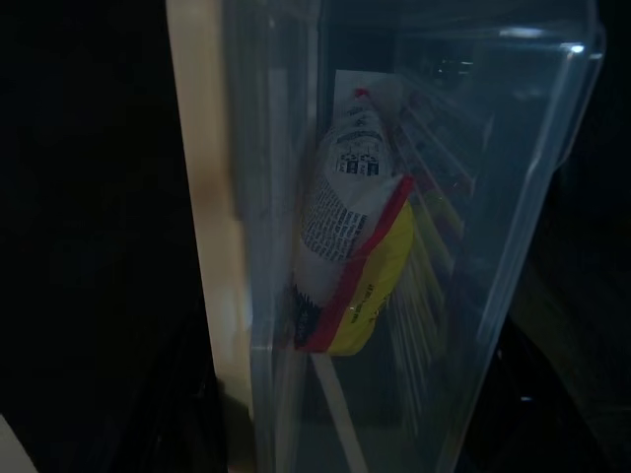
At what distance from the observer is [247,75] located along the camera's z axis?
8.5cm

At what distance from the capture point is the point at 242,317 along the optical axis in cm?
6.8

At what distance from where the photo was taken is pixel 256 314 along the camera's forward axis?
71mm

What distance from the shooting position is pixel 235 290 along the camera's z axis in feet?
0.212

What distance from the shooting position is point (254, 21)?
0.292ft

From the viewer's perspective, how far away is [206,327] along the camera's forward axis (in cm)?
6.8

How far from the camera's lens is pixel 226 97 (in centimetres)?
4.9

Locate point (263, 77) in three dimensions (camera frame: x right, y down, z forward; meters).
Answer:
(-0.014, -0.038, 0.097)

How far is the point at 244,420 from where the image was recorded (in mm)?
77

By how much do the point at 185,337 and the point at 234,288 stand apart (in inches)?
0.56

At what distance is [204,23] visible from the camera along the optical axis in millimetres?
44

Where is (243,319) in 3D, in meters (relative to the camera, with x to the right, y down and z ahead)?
(-0.013, 0.015, 0.068)

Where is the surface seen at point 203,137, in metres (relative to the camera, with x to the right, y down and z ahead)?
(-0.015, -0.012, 0.049)

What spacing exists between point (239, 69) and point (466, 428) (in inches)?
2.89

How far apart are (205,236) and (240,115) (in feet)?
0.058
